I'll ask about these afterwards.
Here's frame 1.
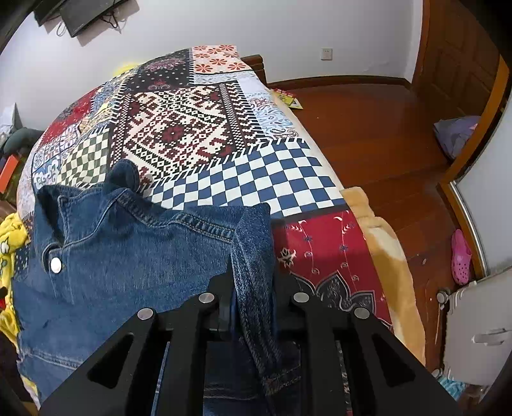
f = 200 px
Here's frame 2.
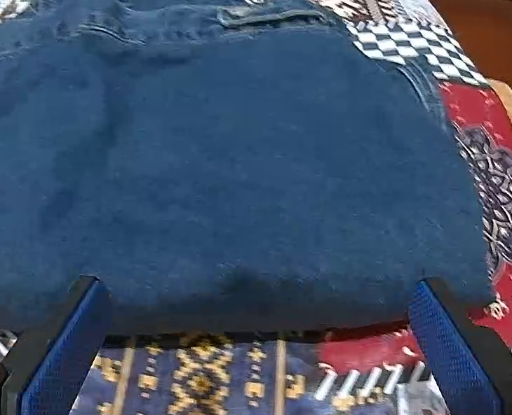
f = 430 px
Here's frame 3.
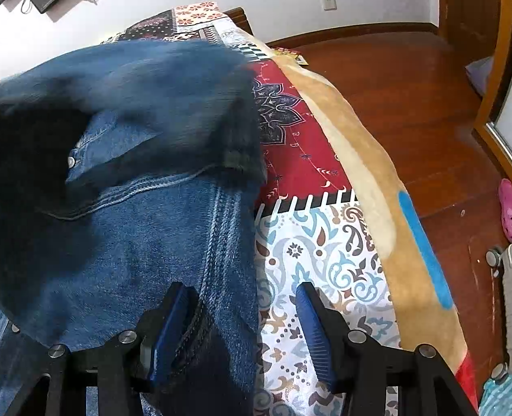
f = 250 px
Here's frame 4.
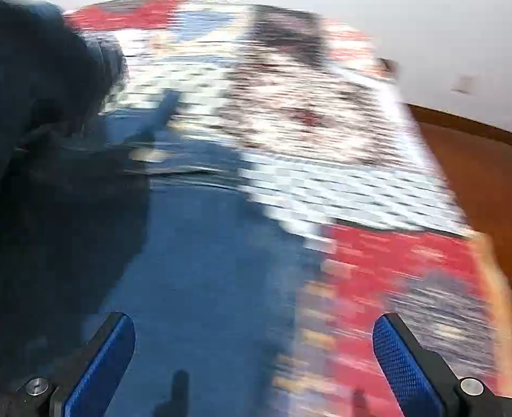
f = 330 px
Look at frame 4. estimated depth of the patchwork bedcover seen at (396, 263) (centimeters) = 26.0
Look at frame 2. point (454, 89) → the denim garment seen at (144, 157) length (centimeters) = 23.1
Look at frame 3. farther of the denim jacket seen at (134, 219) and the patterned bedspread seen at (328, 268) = denim jacket
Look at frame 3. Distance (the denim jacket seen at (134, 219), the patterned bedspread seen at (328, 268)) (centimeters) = 12.3
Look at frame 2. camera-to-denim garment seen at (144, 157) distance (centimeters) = 22.1
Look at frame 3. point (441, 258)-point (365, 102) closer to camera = point (441, 258)
